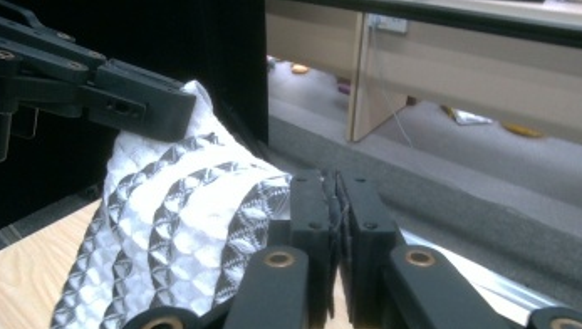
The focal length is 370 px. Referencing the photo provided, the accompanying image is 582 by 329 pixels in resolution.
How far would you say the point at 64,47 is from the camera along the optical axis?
0.16 m

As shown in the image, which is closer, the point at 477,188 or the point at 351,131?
the point at 477,188

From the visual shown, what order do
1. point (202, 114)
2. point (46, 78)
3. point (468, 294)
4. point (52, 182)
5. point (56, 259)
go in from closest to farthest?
point (468, 294) < point (46, 78) < point (202, 114) < point (56, 259) < point (52, 182)

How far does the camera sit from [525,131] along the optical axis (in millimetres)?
1877

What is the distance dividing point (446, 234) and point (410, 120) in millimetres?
861

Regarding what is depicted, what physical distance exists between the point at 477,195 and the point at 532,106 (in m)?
0.41

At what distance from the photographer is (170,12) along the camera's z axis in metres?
1.22

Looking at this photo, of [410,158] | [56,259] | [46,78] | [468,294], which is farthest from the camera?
[410,158]

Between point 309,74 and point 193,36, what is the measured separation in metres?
1.32

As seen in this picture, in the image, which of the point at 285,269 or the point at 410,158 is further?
the point at 410,158

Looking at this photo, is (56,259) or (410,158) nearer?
(56,259)

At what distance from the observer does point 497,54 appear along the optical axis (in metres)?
1.29

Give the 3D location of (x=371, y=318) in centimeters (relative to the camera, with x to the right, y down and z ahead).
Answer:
(1.8, 3.4, 8.0)

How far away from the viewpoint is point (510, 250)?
1.27 metres

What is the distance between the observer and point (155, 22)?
1194mm

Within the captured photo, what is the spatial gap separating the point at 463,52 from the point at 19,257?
4.722ft

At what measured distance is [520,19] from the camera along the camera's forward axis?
954mm

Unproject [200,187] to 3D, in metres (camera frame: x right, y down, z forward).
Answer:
(-0.032, 0.008, 0.129)

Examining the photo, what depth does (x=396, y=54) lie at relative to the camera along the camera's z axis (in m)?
1.53

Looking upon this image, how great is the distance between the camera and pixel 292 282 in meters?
0.06

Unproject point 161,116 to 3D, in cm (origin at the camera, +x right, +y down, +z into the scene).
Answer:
(-5.6, -2.1, 15.8)

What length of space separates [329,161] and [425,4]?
82.5 centimetres

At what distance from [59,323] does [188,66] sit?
1.28 metres
